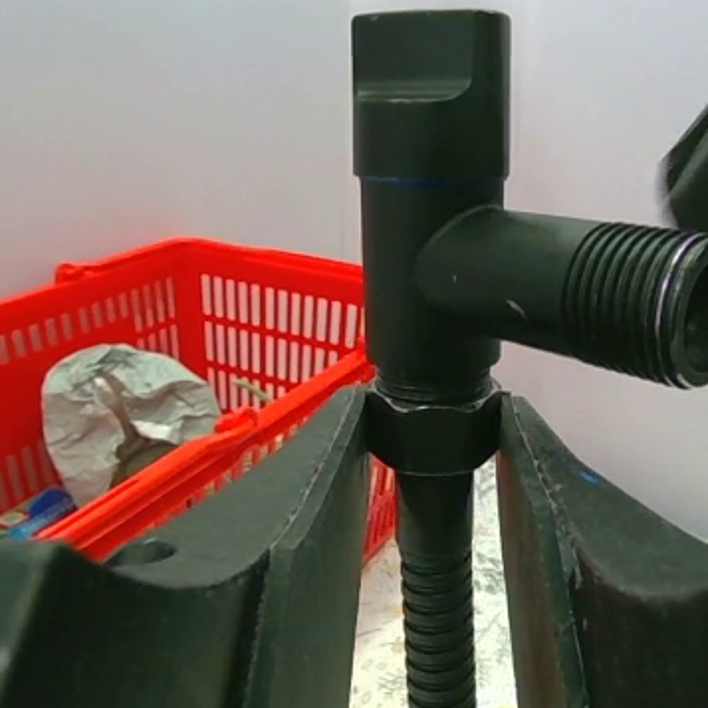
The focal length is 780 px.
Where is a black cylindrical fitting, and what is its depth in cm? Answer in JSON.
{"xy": [639, 300], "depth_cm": 9.8}
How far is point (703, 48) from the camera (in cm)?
67.6
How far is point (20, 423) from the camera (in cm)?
64.3
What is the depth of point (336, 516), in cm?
8.7
